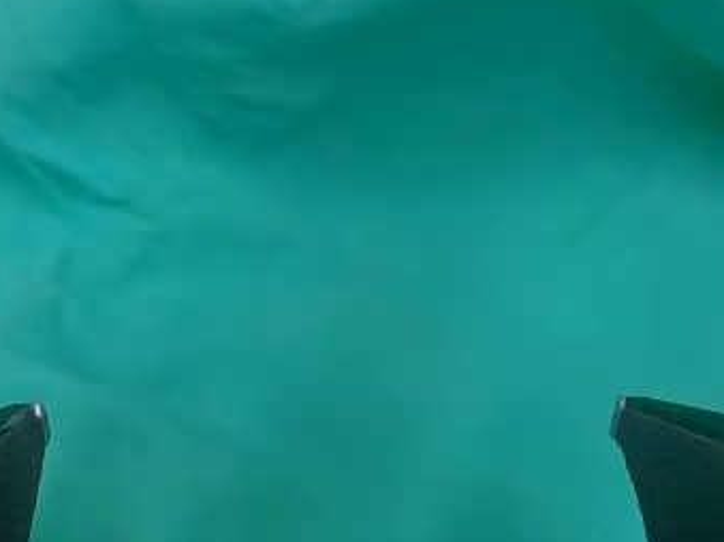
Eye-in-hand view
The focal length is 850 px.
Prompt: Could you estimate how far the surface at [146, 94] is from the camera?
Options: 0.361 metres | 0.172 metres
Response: 0.172 metres

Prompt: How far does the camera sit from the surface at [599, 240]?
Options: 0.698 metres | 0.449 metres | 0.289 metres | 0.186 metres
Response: 0.186 metres

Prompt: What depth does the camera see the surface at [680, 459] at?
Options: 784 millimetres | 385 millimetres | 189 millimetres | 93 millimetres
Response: 93 millimetres

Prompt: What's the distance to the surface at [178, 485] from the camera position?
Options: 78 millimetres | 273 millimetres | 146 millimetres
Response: 146 millimetres

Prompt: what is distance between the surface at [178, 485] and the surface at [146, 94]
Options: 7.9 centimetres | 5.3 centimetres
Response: 7.9 centimetres

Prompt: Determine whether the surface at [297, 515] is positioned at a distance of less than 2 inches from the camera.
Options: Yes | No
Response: No

